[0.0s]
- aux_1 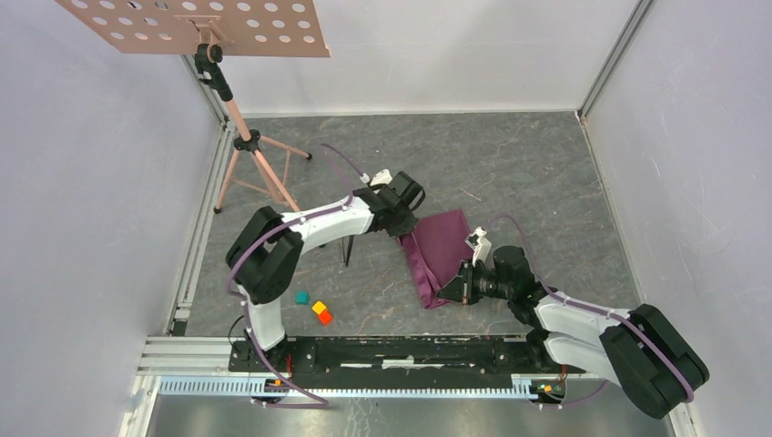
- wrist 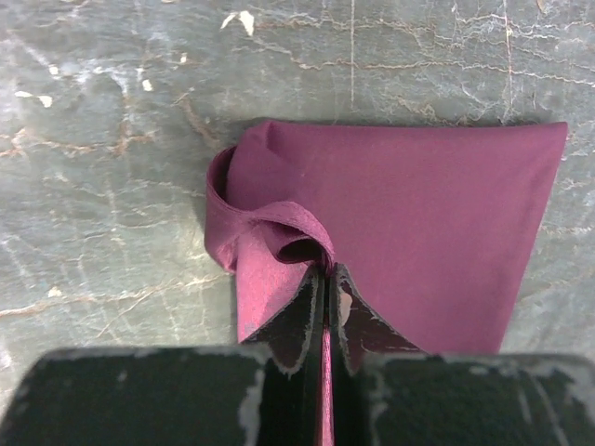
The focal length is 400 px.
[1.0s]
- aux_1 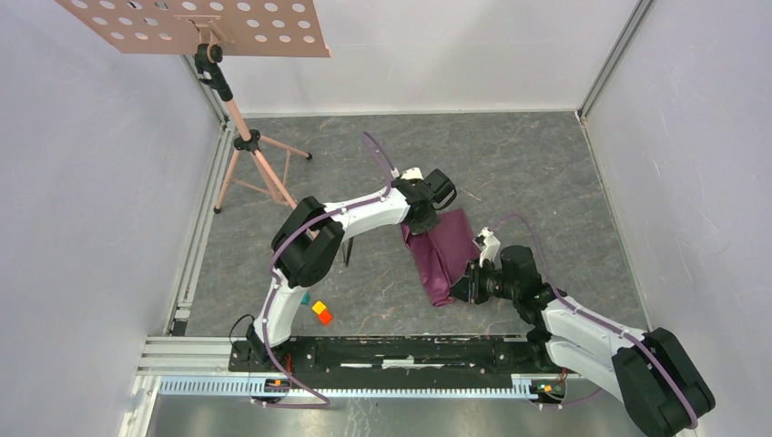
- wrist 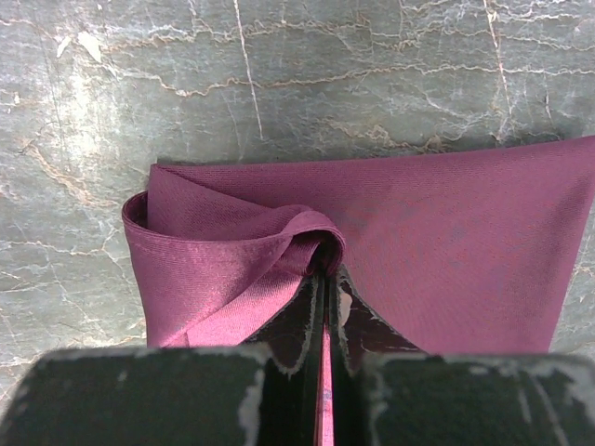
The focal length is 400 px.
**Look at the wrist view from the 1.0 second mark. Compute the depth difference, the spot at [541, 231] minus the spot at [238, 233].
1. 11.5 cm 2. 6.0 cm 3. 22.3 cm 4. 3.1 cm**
4.

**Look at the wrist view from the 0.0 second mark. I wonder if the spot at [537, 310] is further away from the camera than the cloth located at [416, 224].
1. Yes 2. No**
1.

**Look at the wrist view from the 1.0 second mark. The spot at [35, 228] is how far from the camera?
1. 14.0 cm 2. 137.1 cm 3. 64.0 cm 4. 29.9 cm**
1.

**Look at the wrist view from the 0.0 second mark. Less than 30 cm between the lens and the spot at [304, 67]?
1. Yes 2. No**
1.

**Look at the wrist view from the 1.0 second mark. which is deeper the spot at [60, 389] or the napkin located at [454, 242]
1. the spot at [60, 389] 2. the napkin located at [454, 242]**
2.

